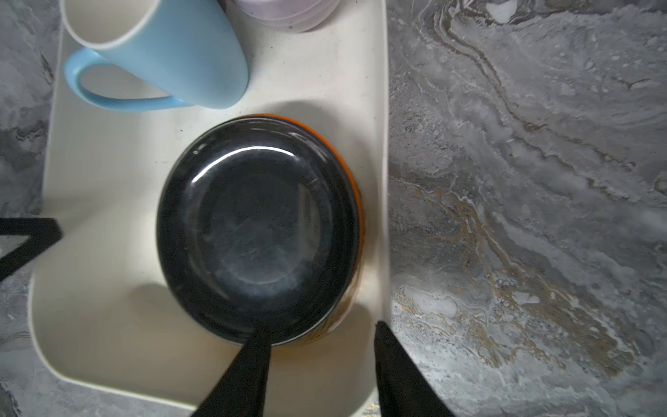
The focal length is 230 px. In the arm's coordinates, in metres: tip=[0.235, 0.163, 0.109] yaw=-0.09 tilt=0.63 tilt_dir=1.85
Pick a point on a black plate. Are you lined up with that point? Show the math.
Black plate: at (260, 225)
Spot straight below the gripper: (341, 298)
Offset right in the picture ≈ -0.057 m
Offset up in the picture ≈ 0.043 m
Picture right, in the arm's axes = (cos(yaw), sin(yaw)) = (cos(-0.09), sin(-0.09)) = (0.996, -0.090)
Picture up, in the arm's axes = (-sin(yaw), cos(yaw)) = (0.090, 0.996)
Move = offset right × picture right + offset up × picture up = -0.057 × (0.996, -0.090) + 0.043 × (0.090, 0.996) = (-0.053, 0.048) m
New position = tip + move = (0.235, 0.163) + (-0.053, 0.048) = (0.182, 0.211) m
Distance to move = √((-0.053)² + 0.048²) = 0.072 m
Lined up (within 0.02 m)? 0.072 ≥ 0.02, so no
